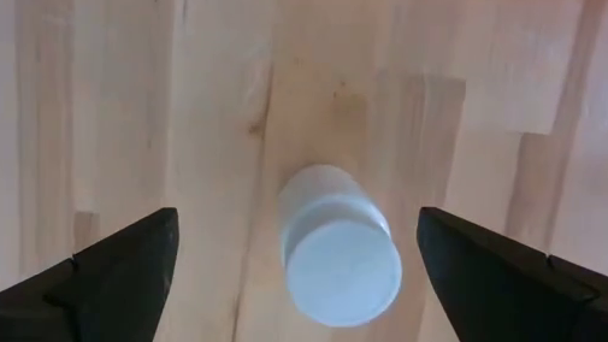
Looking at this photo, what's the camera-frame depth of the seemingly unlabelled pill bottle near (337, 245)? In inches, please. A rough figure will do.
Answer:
I'd say 5 inches.
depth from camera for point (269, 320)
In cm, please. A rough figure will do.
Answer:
Depth: 20 centimetres.
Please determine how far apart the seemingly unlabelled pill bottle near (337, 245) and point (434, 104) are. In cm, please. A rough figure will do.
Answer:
They're about 10 centimetres apart.
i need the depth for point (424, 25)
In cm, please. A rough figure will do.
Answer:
Roughly 18 centimetres.
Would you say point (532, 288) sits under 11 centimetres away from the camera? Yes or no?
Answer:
yes
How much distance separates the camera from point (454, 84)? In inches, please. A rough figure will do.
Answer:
It's about 7 inches away.
